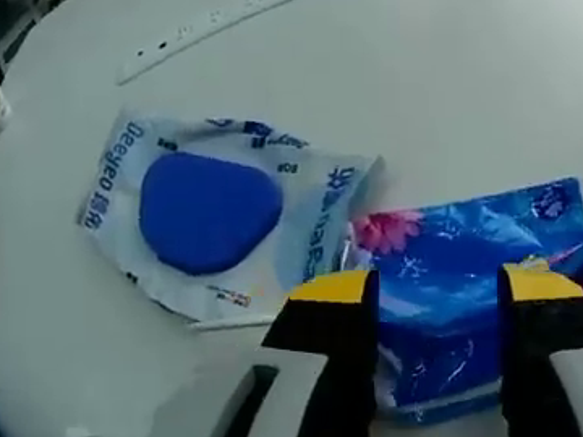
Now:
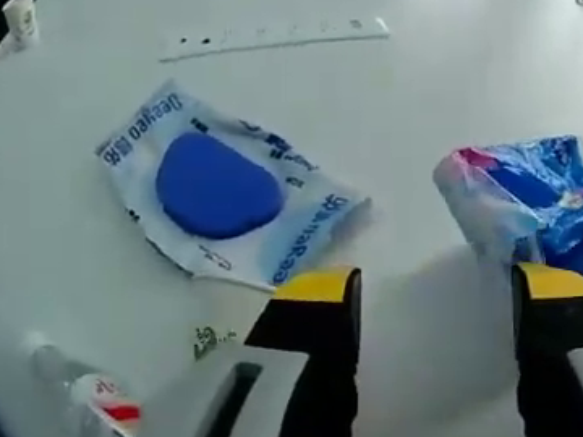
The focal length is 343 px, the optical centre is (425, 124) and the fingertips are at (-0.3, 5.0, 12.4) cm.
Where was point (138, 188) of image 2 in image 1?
[126, 244]
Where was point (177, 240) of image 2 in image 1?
[181, 288]
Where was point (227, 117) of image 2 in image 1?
[193, 122]
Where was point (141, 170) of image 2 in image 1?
[124, 222]
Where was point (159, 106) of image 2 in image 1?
[120, 141]
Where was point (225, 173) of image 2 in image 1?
[210, 189]
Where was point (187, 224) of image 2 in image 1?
[186, 265]
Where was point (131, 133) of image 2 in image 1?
[103, 185]
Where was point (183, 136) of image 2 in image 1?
[155, 164]
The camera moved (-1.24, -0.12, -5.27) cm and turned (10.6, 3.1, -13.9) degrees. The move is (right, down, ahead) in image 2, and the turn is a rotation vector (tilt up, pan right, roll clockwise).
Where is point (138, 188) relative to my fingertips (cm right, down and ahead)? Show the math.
Same point in image 1: (126, 244)
Lens distortion: too large to triangulate
Depth ~ 18.2 cm
Right of the camera ~ -21.1 cm
Down from the camera ~ 4.7 cm
Offset = (right, down, depth) - fingertips = (-21.1, 4.7, 18.2) - (-0.3, 5.0, 12.4) = (-20.8, -0.3, 5.8) cm
Is that point where the fingertips would close? no
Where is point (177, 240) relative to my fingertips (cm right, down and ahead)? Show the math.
Same point in image 1: (181, 288)
Lens distortion: too large to triangulate
Depth ~ 16.9 cm
Right of the camera ~ -16.1 cm
Down from the camera ~ 7.5 cm
Offset = (right, down, depth) - fingertips = (-16.1, 7.5, 16.9) - (-0.3, 5.0, 12.4) = (-15.8, 2.5, 4.5) cm
Is that point where the fingertips would close? no
